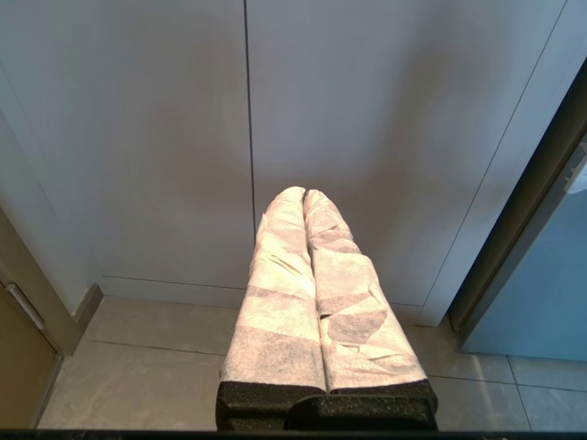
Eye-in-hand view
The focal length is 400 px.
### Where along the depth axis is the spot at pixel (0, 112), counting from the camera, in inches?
Approximately 29.1 inches.

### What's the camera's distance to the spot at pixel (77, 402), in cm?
Approximately 97.6 centimeters.

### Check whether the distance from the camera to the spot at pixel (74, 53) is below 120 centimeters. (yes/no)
Yes.

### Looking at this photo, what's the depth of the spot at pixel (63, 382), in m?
Approximately 1.011 meters.

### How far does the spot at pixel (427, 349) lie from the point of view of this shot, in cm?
Approximately 112.8 centimeters.

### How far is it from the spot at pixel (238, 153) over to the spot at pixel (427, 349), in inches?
Approximately 30.2 inches.

